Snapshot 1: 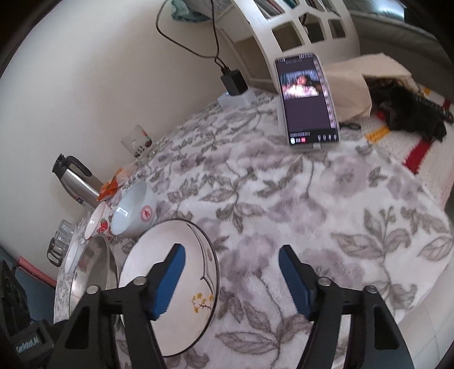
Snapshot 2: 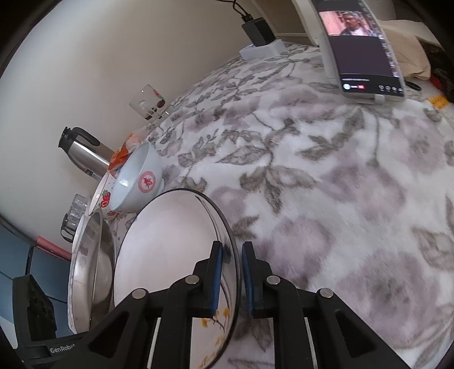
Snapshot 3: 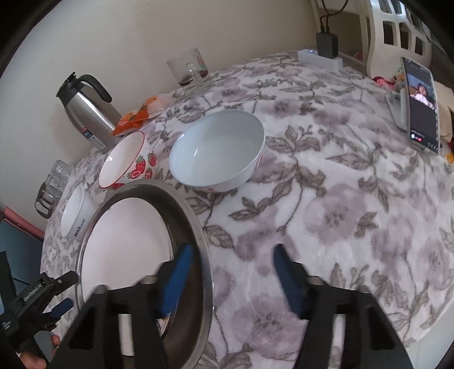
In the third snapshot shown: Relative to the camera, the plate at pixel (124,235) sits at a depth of 188 millimetres.
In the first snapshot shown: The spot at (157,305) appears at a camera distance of 62 millimetres.
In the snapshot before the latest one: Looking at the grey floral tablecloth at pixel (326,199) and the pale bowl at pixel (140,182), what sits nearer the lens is the grey floral tablecloth.
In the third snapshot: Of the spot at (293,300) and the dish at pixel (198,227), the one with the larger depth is the dish at pixel (198,227).
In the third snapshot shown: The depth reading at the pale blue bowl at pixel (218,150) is 216 millimetres.
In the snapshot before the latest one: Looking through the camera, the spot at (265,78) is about 228 millimetres away.
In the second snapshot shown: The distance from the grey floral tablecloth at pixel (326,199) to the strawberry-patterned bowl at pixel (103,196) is 360 millimetres.
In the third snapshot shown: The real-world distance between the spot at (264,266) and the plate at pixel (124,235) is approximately 170 millimetres.
